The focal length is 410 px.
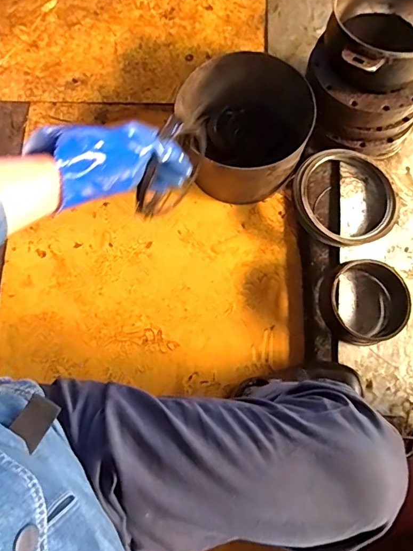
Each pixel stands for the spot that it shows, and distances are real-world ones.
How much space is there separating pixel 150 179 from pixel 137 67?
0.604 meters

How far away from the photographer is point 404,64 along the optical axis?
722 millimetres

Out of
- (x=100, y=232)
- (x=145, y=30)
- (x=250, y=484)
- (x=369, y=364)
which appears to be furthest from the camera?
(x=145, y=30)

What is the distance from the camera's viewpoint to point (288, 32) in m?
1.026

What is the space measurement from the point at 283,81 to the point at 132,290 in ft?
1.781

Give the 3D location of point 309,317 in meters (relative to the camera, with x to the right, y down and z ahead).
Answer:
(0.211, 0.084, 0.840)

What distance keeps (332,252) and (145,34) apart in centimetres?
74.5

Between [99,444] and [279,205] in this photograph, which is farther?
[279,205]

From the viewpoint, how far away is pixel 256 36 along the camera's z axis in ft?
3.385

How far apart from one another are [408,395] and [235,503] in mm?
540

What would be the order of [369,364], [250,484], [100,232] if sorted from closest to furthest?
[250,484]
[369,364]
[100,232]

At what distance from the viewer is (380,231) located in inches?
32.99

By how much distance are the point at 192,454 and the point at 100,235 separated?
624 millimetres

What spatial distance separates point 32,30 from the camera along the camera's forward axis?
104.7cm

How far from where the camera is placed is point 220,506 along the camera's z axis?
0.370 m

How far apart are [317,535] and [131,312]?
1.920ft

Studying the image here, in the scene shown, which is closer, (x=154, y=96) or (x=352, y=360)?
(x=352, y=360)

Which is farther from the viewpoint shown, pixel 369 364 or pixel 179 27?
pixel 179 27

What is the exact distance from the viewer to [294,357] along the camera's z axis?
828 millimetres

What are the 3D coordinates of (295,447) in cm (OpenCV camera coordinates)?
(7.9, 15.1, 36.9)

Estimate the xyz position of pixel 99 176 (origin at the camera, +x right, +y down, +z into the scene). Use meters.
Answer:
(-0.127, -0.118, 0.477)

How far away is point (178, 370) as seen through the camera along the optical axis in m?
0.839

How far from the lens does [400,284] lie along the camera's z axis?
2.545 feet
